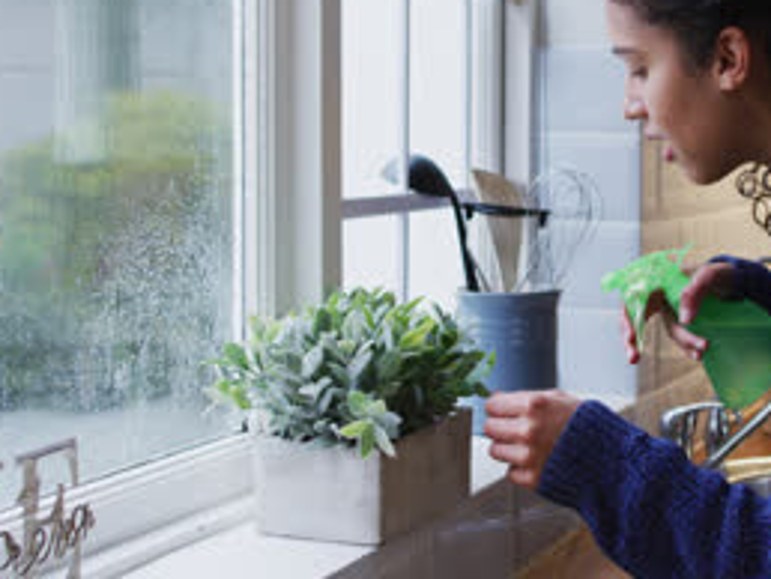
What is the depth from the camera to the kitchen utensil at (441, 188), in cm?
193.7
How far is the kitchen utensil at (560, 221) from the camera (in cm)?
234.8
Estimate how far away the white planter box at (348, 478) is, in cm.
143.8
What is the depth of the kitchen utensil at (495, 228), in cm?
206.8
